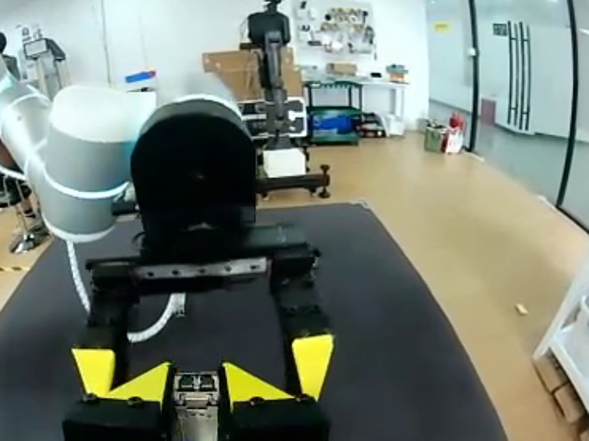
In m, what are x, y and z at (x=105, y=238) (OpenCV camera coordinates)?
(-0.365, 0.032, 0.581)

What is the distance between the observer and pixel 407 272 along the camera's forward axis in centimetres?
49.6

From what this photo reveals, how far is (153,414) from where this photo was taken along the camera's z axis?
0.069 meters

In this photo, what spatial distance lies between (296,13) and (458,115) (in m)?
2.239

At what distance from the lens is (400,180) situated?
280.7 cm

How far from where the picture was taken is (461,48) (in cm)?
345.2

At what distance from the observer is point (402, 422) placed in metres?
0.279

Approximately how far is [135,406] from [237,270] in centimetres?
9.6

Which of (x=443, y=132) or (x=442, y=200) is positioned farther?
(x=443, y=132)

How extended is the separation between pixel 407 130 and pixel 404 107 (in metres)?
0.329

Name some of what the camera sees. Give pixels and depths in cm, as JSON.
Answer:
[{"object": "module", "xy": [197, 410], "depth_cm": 9.5}]

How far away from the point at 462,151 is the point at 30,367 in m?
4.300

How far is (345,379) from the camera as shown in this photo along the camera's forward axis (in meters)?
0.330

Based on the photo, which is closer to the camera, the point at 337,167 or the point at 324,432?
the point at 324,432

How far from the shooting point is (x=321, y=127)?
3.675 m

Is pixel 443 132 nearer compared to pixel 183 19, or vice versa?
pixel 183 19

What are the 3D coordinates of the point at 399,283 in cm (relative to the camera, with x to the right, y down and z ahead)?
(15.7, 8.7, 47.2)

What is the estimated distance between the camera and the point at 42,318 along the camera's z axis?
1.240 ft
